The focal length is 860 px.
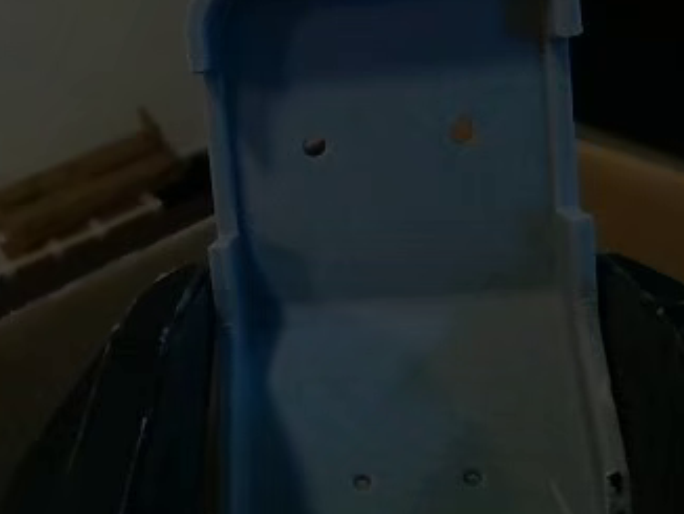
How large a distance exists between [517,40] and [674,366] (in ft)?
0.15

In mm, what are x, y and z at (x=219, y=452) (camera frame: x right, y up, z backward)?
(-15, -24, -109)

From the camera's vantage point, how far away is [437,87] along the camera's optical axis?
112 mm

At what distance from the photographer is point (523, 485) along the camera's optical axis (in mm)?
104

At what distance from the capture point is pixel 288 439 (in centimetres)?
11.0

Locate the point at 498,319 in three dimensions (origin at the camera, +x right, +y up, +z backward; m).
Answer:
(0.020, -0.008, -0.113)

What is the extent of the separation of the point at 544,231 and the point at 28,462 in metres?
0.07

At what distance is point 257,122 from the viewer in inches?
4.47

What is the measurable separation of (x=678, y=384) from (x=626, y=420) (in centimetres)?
1.6

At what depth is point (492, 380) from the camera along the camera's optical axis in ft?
0.36

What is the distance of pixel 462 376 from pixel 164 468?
44 millimetres

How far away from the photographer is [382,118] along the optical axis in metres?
0.11

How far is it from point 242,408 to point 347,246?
0.03 m

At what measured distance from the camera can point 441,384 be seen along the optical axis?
111mm

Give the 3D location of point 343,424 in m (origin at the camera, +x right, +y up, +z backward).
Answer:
(0.000, -0.021, -0.111)

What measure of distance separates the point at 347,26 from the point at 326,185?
0.85 inches

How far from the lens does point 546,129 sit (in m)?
0.11

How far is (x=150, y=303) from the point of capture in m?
0.10
